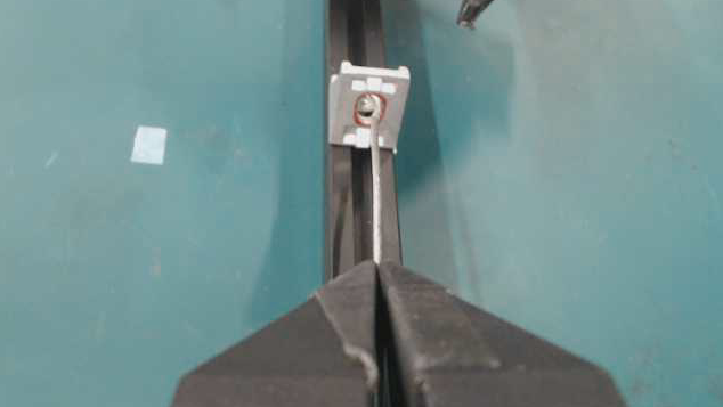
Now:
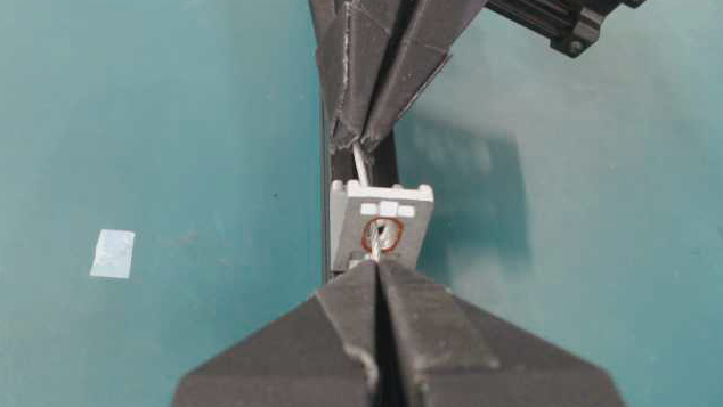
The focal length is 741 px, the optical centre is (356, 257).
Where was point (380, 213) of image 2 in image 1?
[367, 89]
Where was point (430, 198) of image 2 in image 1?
[407, 76]
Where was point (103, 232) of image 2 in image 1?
[139, 126]
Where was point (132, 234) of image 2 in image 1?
[164, 130]
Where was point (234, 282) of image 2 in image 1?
[251, 169]
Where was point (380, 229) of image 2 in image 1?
[367, 102]
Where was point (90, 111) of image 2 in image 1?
[126, 33]
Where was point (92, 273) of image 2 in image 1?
[132, 159]
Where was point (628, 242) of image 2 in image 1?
[594, 147]
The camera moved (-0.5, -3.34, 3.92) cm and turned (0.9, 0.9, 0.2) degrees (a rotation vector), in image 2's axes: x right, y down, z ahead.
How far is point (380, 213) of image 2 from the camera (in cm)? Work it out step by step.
Match in image 1: (367, 89)
Lens distortion: small
Corrected for the turn = (367, 89) rotated by (-0.9, -0.9, -0.2) degrees = (355, 101)
Disparity in y = 101 - 213 = -112 px
Pixels from centre = 101 - 257 = -156 px
Depth = (focal length × move down - pixels from centre × move ahead) / disparity = (741 × (-3.34) - (-156) × 3.92) / (-112) = (-2474.94 - (-611.52)) / (-112) = -1863.42 / (-112) = 16.6 cm
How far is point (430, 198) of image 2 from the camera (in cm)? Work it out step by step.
Match in image 1: (407, 76)
Lens distortion: small
Corrected for the turn = (407, 76) rotated by (-0.9, -0.9, -0.2) degrees = (395, 88)
Disparity in y = 88 - 198 = -110 px
Pixels from centre = 88 - 257 = -169 px
Depth = (focal length × move down - pixels from centre × move ahead) / disparity = (741 × (-3.34) - (-169) × 3.92) / (-110) = (-2474.94 - (-662.48)) / (-110) = -1812.46 / (-110) = 16.5 cm
